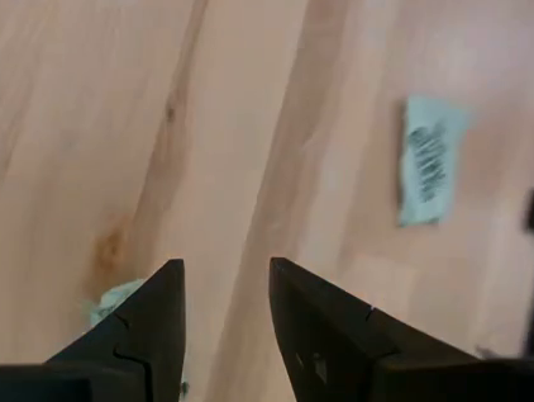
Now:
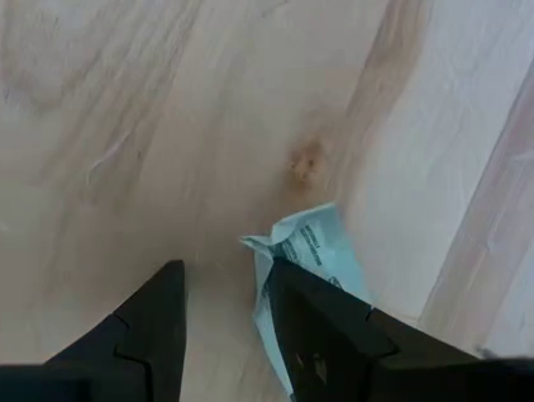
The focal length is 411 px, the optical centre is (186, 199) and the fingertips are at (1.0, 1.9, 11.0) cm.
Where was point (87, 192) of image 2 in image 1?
out of view
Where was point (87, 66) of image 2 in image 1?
out of view
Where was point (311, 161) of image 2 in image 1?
[114, 248]
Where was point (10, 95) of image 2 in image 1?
out of view
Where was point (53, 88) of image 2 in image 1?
out of view
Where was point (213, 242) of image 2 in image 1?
[44, 319]
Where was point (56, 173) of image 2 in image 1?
out of view
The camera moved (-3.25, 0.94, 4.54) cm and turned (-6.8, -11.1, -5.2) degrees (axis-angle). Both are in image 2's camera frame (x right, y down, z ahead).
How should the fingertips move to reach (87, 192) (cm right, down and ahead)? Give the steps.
In image 1: out of view, so can't triangulate
Depth by eye ≈ 10.5 cm
Right of the camera = (x - centre x) × depth / focal length = (87 - 186) × 10.5 / 411 = -2.5 cm
Down from the camera = (y - centre y) × depth / focal length = (192 - 199) × 10.5 / 411 = -0.2 cm
From the fingertips = (right, down, depth) - fingertips = (-2.5, -0.2, 10.5) - (1.0, 1.9, 11.0) = (-3.5, -2.1, -0.5) cm
If I closed now, would that point be between the fingertips? no
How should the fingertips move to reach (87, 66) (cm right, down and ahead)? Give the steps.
In image 1: out of view, so can't triangulate
Depth by eye ≈ 10.1 cm
Right of the camera = (x - centre x) × depth / focal length = (87 - 186) × 10.1 / 411 = -2.4 cm
Down from the camera = (y - centre y) × depth / focal length = (66 - 199) × 10.1 / 411 = -3.3 cm
From the fingertips = (right, down, depth) - fingertips = (-2.4, -3.3, 10.1) - (1.0, 1.9, 11.0) = (-3.4, -5.2, -0.9) cm
If I closed now, would that point be between the fingertips? no
